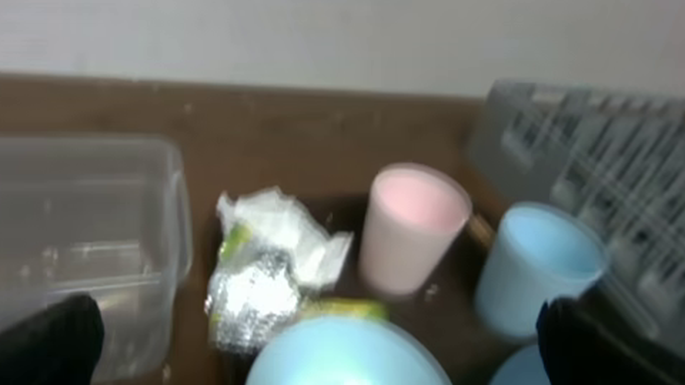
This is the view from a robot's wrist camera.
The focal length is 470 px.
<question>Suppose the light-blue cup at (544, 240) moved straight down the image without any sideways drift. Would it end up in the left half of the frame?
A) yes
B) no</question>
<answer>B</answer>
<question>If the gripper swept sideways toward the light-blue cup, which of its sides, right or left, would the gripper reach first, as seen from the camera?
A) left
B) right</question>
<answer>A</answer>
